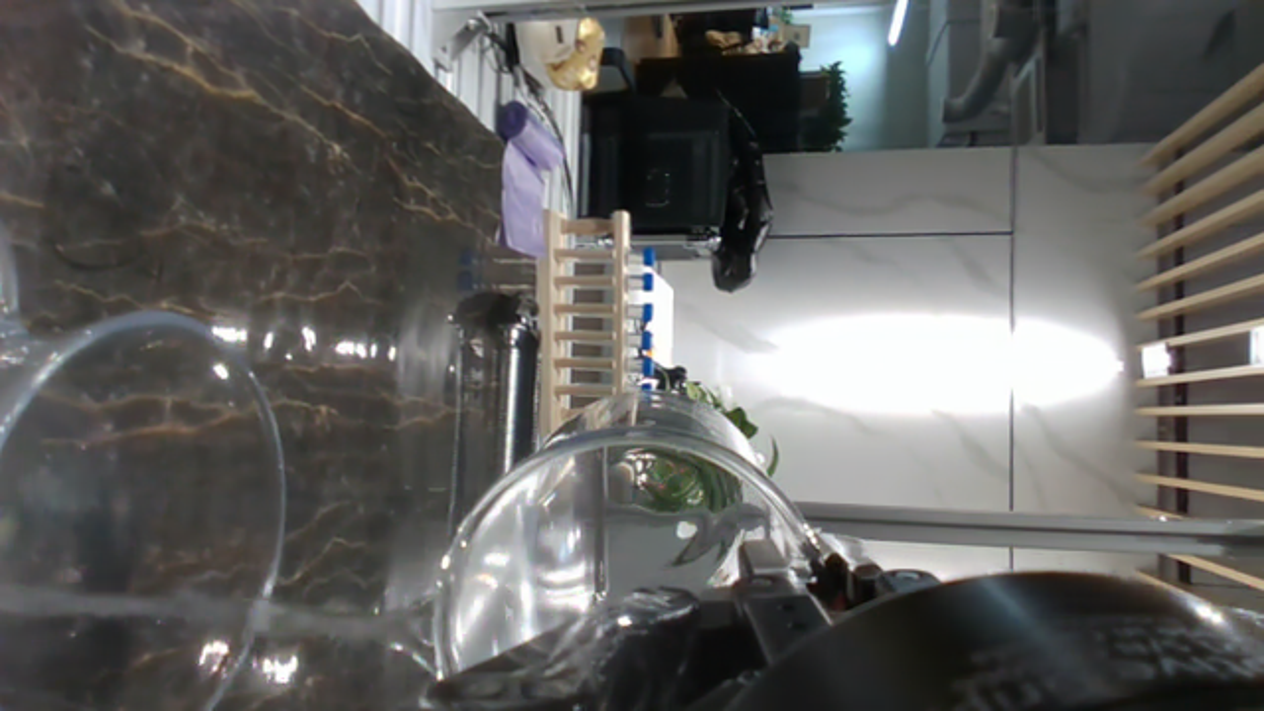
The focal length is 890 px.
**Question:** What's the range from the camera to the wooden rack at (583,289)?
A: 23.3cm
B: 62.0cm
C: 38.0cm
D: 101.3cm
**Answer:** D

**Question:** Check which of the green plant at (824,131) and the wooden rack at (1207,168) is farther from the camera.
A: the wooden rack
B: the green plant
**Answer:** B

